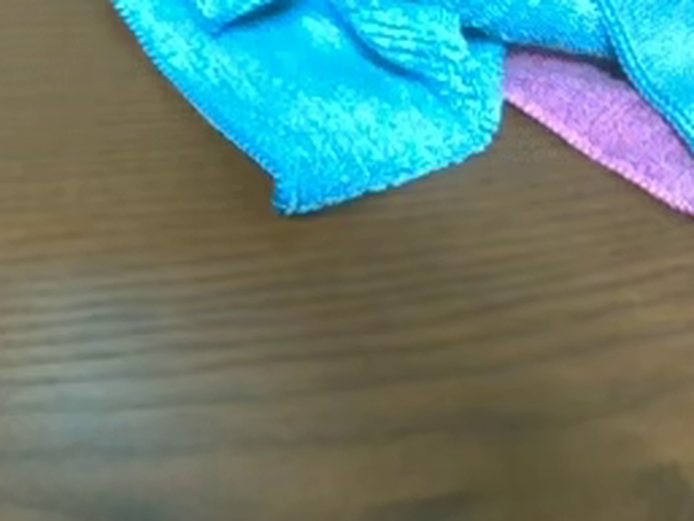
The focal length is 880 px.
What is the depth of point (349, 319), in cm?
22.7
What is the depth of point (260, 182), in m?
0.246
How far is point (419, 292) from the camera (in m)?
0.233
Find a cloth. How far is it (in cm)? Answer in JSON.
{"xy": [573, 95], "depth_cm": 26.4}
